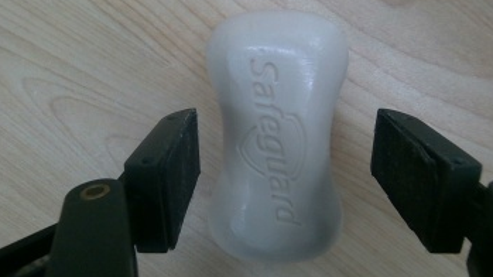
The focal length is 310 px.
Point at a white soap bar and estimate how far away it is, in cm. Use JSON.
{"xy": [276, 51], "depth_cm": 8.1}
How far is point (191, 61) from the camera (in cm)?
13.0
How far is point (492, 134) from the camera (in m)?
0.127
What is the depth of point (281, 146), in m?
0.083
